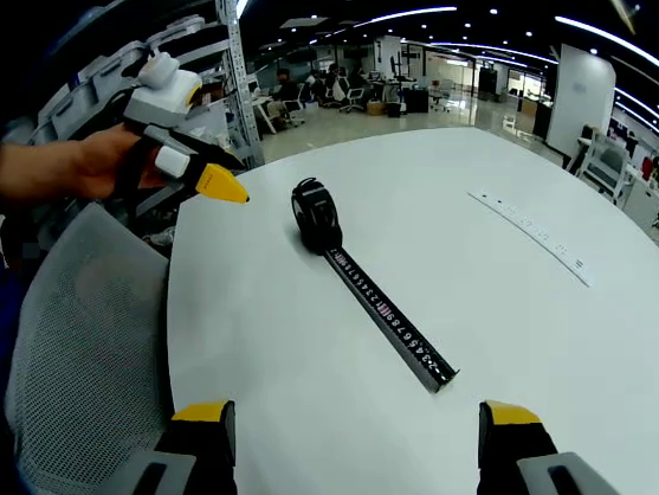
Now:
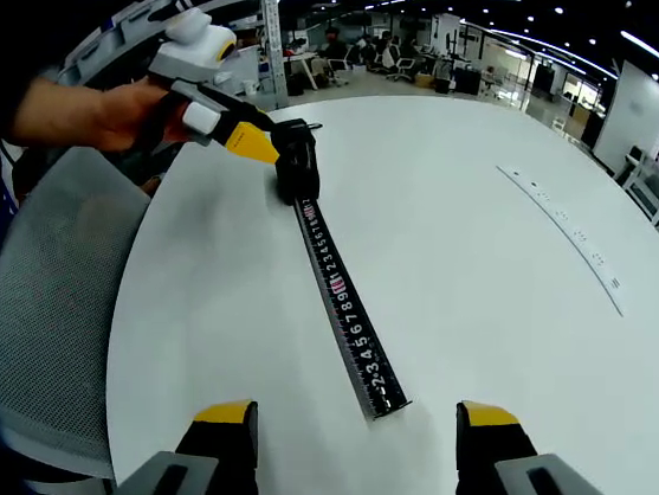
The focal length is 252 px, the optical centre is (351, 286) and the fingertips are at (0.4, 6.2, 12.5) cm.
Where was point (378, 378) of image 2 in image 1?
[431, 363]
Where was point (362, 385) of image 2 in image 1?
[423, 370]
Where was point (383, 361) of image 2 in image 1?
[432, 352]
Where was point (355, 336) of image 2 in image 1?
[408, 341]
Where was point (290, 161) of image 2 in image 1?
[320, 221]
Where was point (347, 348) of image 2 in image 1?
[406, 350]
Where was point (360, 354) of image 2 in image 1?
[415, 351]
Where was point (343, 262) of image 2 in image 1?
[382, 292]
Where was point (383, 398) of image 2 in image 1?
[439, 375]
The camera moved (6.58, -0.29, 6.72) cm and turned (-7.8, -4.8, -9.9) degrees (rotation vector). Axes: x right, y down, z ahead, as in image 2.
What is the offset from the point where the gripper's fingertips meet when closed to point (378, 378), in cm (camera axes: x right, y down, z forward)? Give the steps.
Same point in image 1: (431, 363)
Lens distortion: too large to triangulate
Depth by eye ≈ 15.3 cm
Right of the camera ≈ 1.7 cm
Down from the camera ≈ 5.8 cm
Offset = (right, down, depth) − fingertips = (1.7, 5.8, 15.3) − (0.4, 6.2, 12.5) = (1.3, -0.4, 2.8) cm
Between the fingers? no
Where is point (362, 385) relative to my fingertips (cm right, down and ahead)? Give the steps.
Same point in image 1: (423, 370)
Lens distortion: small
With the camera's turn undone = (423, 370) rotated by (7.8, 4.8, 9.9) degrees = (431, 348)
Disparity in x = 431 − 362 = 69 px
Pixels from centre = 431 − 351 = 80 px
Depth = (focal length × move right − pixels from centre × move ahead) ÷ disparity = (252 × 6.58 − 80 × 6.72) ÷ 69 = (1658.16 − 537.6) ÷ 69 = 1120.56 ÷ 69 = 16.2 cm
Right of the camera ≈ 0.8 cm
Down from the camera ≈ 6.7 cm
Offset = (right, down, depth) − fingertips = (0.8, 6.7, 16.2) − (0.4, 6.2, 12.5) = (0.4, 0.5, 3.7) cm
Between the fingers? no
